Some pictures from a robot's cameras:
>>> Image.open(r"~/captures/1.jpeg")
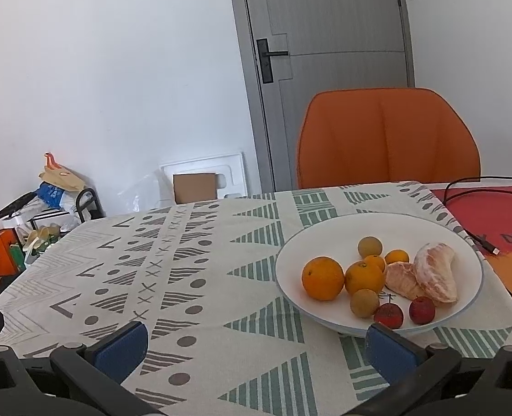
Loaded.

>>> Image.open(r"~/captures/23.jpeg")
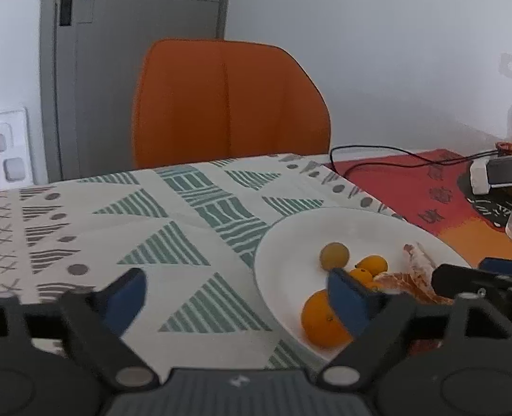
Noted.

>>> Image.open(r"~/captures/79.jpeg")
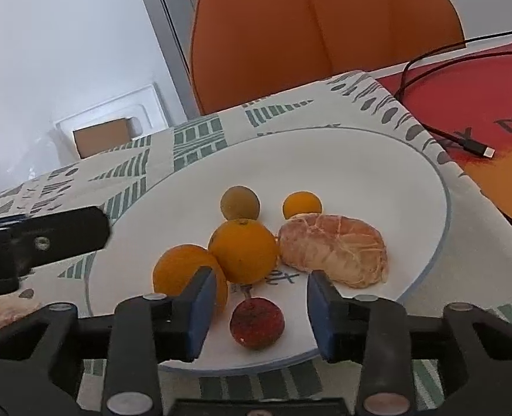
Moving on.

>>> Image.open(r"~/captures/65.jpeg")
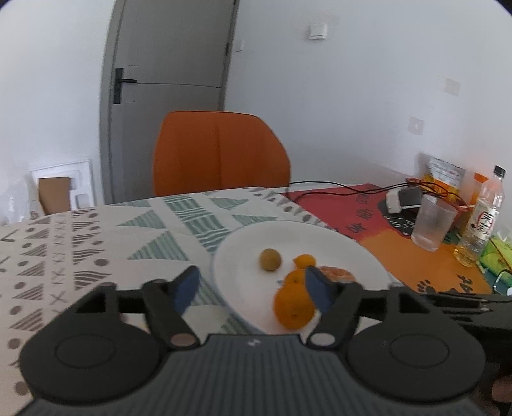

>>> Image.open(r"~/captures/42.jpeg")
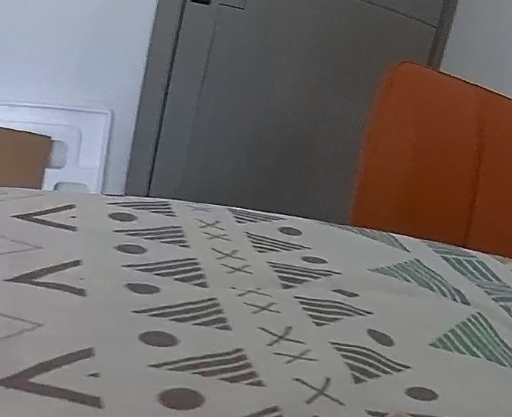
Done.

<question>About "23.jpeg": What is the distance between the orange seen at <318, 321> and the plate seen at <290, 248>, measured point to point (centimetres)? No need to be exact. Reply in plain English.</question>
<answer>Straight-line distance, the orange seen at <318, 321> to the plate seen at <290, 248>: 9 cm.</answer>
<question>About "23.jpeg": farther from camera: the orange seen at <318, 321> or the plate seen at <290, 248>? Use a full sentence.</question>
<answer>Between the orange seen at <318, 321> and the plate seen at <290, 248>, the more distant from the lens is the plate.</answer>
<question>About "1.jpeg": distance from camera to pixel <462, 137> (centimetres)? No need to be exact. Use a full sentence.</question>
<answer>The camera is separated from pixel <462, 137> by 73 cm.</answer>
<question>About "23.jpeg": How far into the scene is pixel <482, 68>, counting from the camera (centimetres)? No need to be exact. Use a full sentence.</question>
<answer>Judging by eye, pixel <482, 68> is 67 cm from the camera.</answer>
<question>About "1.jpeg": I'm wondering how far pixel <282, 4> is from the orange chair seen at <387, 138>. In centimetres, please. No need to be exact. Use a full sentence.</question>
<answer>The 3D distance between the orange chair seen at <387, 138> and pixel <282, 4> comes to 110 cm.</answer>
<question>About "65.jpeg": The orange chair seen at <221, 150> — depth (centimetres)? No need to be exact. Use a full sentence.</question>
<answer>The camera's distance to the orange chair seen at <221, 150> comes out to 76 cm.</answer>
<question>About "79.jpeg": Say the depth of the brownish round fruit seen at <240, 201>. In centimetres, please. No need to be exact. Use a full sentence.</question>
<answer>The z-distance from the camera to the brownish round fruit seen at <240, 201> is 29 cm.</answer>
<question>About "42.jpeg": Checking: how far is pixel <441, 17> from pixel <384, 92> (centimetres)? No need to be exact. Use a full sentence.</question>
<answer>Measured point to point, pixel <441, 17> and pixel <384, 92> are 116 cm apart.</answer>
